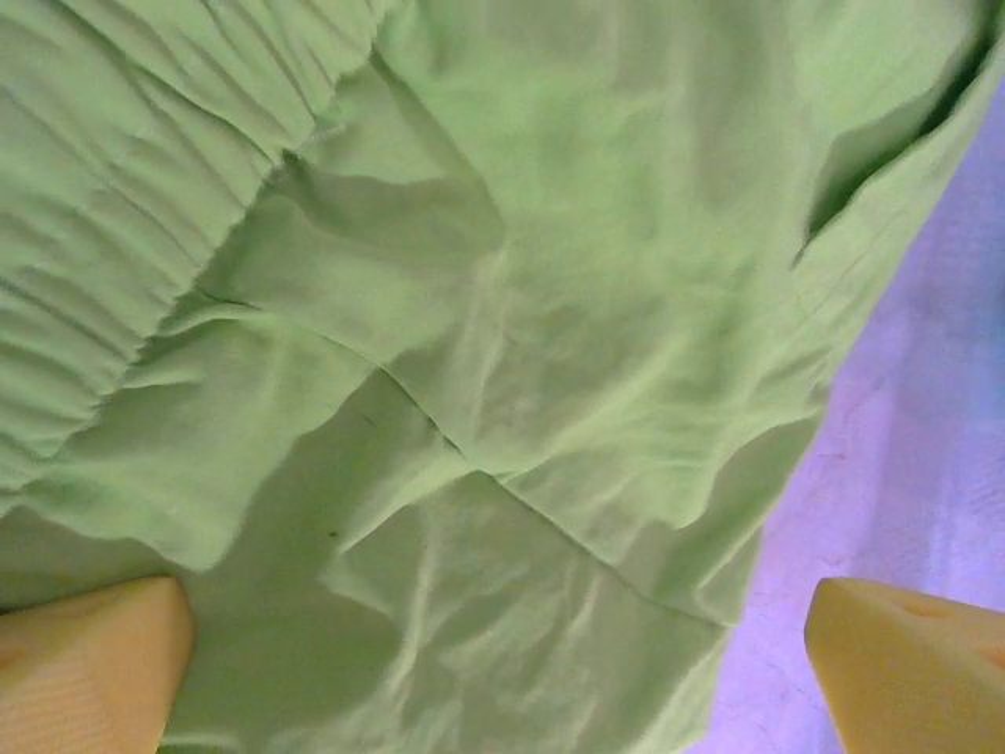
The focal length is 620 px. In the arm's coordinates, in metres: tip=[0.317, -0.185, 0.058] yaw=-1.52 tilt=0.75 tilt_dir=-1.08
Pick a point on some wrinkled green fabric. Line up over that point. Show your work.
Wrinkled green fabric: pixel (471, 346)
Spot straight below the gripper: (390, 545)
Error right in the image ≈ 0.014 m
Error up in the image ≈ 0.037 m
Image right, in the arm's axes = (cos(yaw), sin(yaw)) = (cos(-1.52), sin(-1.52)) = (0.051, -0.999)
Image up, in the arm's axes = (-sin(yaw), cos(yaw)) = (0.999, 0.051)
Move = error right * image right + error up * image up = 0.014 * (0.051, -0.999) + 0.037 * (0.999, 0.051) = (0.038, -0.012) m
New position = tip + move = (0.317, -0.185) + (0.038, -0.012) = (0.355, -0.197) m
Length of the move = sqrt(0.038^2 + (-0.012)^2) = 0.040 m
Lined up to begin with (within 0.02 m)? 0.040 >= 0.02, so no
